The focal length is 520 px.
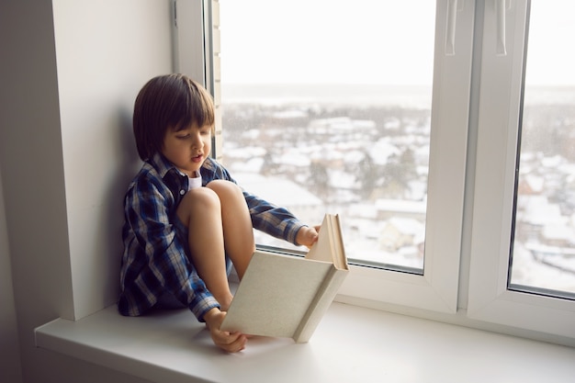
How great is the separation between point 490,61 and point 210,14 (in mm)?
620

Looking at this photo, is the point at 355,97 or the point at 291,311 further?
the point at 355,97

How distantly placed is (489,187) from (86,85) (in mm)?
764

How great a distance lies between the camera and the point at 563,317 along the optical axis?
91 cm

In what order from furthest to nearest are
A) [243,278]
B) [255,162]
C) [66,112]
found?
[255,162], [66,112], [243,278]

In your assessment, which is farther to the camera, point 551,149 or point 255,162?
point 255,162

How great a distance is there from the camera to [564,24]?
0.86 meters

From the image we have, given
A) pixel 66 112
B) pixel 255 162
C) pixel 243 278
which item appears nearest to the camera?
pixel 243 278

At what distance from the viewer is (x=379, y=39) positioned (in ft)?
3.29

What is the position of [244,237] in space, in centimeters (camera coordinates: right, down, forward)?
(-8, 9, 101)

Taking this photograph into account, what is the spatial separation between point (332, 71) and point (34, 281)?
73cm

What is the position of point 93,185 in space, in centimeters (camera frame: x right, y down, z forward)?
(-38, -1, 101)

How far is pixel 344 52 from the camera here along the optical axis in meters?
1.05

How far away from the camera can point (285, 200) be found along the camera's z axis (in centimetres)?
118

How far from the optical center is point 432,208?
3.24 feet

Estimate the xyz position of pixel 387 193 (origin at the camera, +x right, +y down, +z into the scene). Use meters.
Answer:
(0.20, 0.00, 1.05)

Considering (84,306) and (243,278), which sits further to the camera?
(84,306)

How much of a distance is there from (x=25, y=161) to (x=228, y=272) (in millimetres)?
448

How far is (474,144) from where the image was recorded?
0.94m

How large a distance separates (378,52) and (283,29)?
0.74 feet

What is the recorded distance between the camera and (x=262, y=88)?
3.81ft

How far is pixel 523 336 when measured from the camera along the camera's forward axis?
0.96 m

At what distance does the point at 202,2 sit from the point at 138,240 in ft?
1.83
